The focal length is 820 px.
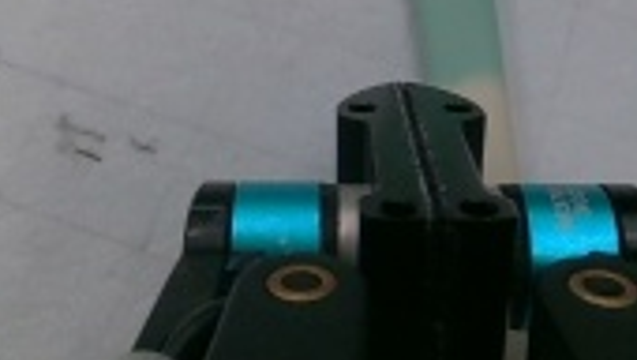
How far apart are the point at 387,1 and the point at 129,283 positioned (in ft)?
0.190

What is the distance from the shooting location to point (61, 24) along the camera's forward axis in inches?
4.99

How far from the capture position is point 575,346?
0.065 m

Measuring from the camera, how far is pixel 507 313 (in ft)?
0.263

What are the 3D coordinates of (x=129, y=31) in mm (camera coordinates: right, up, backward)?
(-30, 23, -126)

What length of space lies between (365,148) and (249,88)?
0.035 meters

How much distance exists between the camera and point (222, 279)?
0.080 meters

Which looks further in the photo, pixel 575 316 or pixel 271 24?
pixel 271 24

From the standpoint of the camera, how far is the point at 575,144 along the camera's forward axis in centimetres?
11.9

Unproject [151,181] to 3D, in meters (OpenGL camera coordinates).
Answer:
(-0.024, 0.000, -0.117)

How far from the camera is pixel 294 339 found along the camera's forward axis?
0.213ft

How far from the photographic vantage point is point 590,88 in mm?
122

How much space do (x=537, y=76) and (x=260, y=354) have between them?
0.076 m

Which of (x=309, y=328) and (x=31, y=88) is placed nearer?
(x=309, y=328)

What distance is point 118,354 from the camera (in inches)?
4.29

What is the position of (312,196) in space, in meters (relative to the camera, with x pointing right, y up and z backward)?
(-0.001, -0.002, -0.083)

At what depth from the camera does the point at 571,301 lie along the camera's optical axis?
0.229 feet

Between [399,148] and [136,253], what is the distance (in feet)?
0.147
